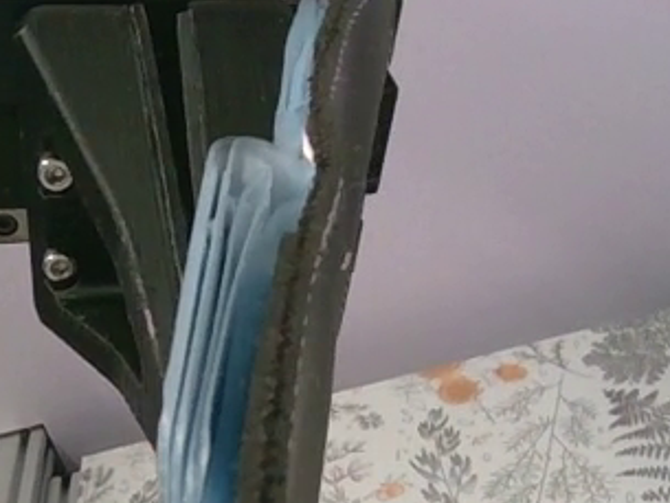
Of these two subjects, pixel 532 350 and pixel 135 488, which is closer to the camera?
pixel 135 488

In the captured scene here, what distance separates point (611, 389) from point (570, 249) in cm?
12.6

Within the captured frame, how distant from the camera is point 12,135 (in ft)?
0.573

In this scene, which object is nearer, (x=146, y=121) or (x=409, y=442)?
(x=146, y=121)

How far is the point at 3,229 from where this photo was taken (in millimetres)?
189

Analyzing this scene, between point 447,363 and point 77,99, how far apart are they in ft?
1.893

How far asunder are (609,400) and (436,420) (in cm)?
11.1

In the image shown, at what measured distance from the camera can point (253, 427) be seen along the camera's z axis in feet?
0.277

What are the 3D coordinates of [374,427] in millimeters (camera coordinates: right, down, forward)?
(26, 122, 653)

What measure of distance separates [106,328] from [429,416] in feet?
1.668

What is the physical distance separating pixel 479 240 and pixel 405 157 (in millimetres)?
88

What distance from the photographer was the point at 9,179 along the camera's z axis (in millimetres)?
180

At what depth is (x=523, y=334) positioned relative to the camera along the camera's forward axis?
754 mm

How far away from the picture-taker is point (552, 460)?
592 mm

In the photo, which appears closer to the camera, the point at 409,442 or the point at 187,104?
the point at 187,104

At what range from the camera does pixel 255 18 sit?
0.166m

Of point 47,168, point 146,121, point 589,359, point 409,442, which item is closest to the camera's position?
point 146,121

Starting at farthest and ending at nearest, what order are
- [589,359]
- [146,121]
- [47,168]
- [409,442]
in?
[589,359] > [409,442] > [47,168] > [146,121]

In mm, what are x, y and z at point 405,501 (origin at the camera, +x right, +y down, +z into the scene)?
(43, 156, 583)

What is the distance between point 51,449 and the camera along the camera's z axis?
0.729m

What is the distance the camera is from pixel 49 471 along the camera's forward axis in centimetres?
70.9

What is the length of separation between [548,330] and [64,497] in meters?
0.394

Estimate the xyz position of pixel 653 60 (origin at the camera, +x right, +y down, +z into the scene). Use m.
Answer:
(0.206, -0.123, 0.673)
